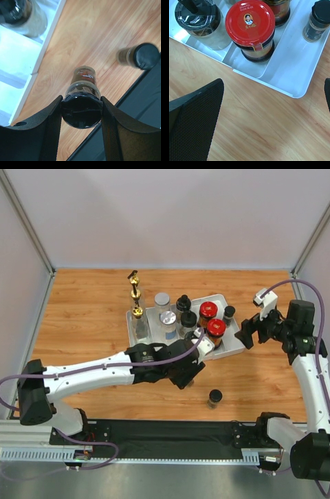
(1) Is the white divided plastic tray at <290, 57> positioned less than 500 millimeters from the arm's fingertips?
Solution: yes
